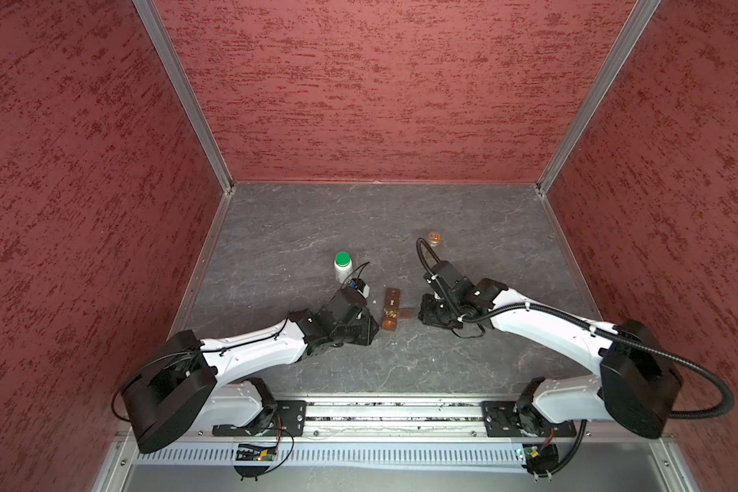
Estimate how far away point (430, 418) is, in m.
0.77
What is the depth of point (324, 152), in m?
1.16
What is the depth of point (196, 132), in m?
1.07
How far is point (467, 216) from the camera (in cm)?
114.9
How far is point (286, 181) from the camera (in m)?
1.26
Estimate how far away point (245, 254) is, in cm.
105.2
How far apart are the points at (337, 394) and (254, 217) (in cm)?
63.2
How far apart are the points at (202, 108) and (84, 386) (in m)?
0.77
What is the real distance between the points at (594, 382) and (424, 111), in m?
0.79
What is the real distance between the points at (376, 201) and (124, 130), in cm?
74.3
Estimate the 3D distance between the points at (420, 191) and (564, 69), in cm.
56.5
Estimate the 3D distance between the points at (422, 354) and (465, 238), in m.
0.41
